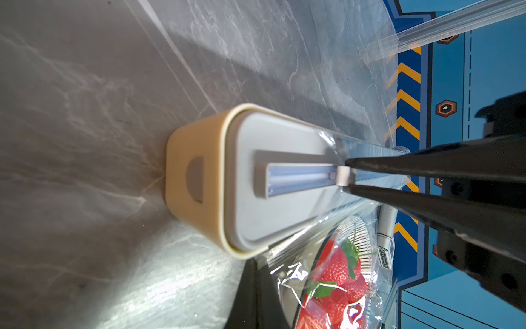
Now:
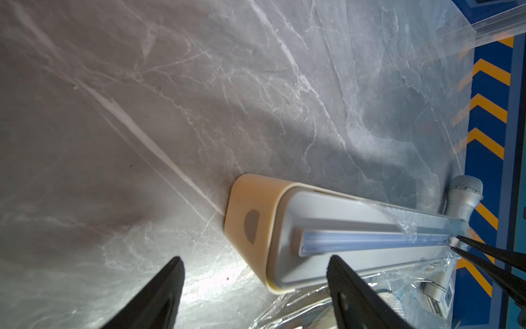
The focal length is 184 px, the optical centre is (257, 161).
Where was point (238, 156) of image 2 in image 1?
[231, 52]
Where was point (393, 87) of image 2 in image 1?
[352, 53]
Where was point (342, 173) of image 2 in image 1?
[318, 113]
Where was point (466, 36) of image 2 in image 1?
[393, 43]
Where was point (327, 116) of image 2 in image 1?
[306, 52]
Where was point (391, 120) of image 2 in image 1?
[351, 82]
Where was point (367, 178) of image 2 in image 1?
[336, 126]
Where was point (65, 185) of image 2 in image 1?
out of view
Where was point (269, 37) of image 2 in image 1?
out of view
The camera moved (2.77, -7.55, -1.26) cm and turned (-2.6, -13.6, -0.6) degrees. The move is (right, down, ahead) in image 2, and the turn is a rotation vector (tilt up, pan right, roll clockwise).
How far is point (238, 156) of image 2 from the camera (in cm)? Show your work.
Match in image 1: (231, 52)
Lens distortion: small, but non-square pixels can throw off triangulation
Depth ≈ 14.2 cm
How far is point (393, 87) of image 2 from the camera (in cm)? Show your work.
Match in image 1: (352, 53)
Lens distortion: small, but non-square pixels can throw off triangulation
Depth ≈ 25.5 cm
